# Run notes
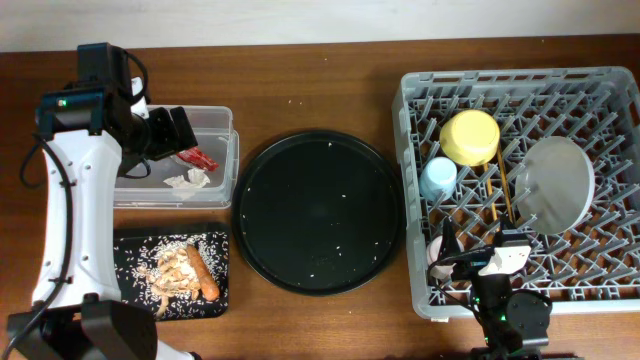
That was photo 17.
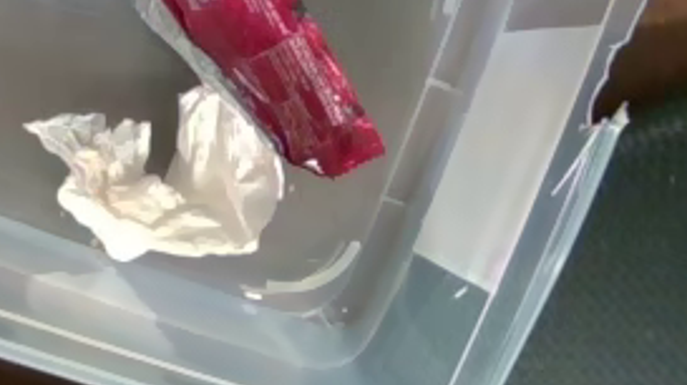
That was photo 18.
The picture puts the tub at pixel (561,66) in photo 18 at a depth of 9.5 inches.
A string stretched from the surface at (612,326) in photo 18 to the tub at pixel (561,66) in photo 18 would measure 5.7 inches.
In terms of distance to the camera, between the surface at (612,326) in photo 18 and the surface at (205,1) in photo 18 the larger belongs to the surface at (612,326) in photo 18.
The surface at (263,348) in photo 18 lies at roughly 11.6 inches from the camera.
